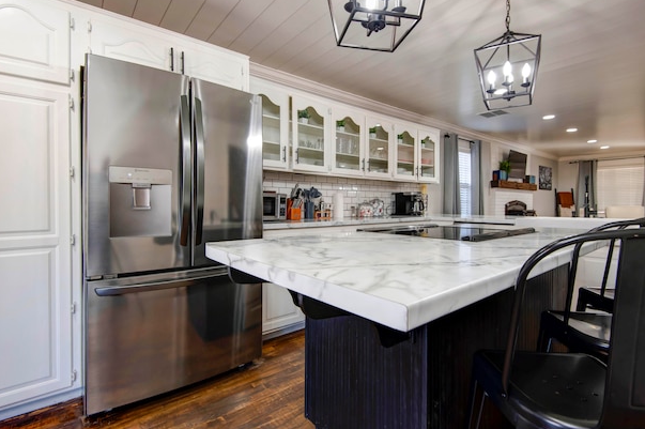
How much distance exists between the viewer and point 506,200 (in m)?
6.53

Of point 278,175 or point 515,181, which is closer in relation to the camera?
point 278,175

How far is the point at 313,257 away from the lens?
0.92 meters

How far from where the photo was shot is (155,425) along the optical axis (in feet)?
5.51

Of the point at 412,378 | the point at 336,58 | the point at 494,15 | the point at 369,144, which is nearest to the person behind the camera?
the point at 412,378

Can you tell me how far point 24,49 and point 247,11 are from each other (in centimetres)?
126

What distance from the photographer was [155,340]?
1.85m

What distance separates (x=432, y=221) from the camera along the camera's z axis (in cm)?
416

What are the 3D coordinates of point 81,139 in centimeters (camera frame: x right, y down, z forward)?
(-133, -41, 185)

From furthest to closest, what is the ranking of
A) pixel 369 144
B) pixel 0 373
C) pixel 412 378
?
pixel 369 144 > pixel 0 373 > pixel 412 378

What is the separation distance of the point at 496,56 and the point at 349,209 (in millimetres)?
2171

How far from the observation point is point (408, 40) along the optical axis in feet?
8.47

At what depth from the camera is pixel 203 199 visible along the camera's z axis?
6.40 ft

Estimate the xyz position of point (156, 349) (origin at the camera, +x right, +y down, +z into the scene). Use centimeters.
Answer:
(-92, 75, 186)

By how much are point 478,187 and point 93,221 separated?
18.3 ft

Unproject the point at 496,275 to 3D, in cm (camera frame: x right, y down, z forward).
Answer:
(36, 12, 66)

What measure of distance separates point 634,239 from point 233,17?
2.56 meters

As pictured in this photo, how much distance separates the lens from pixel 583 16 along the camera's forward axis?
88.3 inches

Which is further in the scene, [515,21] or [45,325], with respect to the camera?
[515,21]

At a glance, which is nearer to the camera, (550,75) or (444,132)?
(550,75)

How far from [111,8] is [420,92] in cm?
299

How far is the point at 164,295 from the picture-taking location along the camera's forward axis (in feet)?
6.16

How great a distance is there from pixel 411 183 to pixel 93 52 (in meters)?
3.93
